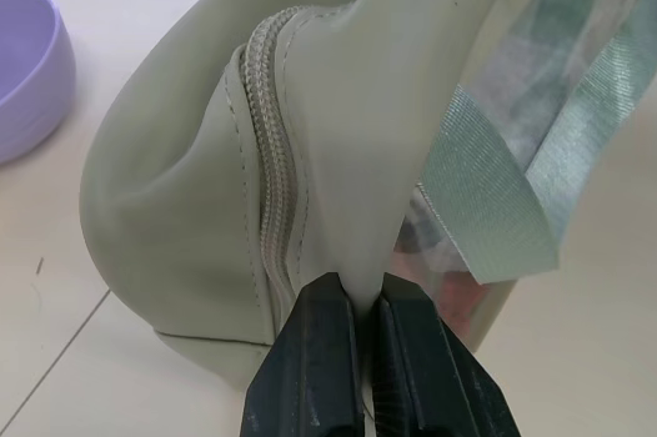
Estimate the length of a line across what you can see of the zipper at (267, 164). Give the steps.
Physical span ≈ 5.3 cm
Edge pixels: (265, 271), (272, 16)
Span in the image = √((272 − 265)² + (271 − 16)²) = 255 px
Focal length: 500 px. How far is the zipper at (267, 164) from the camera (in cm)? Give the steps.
Depth = focal length × physical span ÷ span in the image = 500 × 5.3 ÷ 255 = 10.4 cm
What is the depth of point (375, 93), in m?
0.083
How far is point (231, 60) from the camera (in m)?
0.098
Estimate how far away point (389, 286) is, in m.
0.085
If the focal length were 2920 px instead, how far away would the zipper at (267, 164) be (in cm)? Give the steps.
Depth = focal length × physical span ÷ span in the image = 2920 × 5.3 ÷ 255 = 60.7 cm
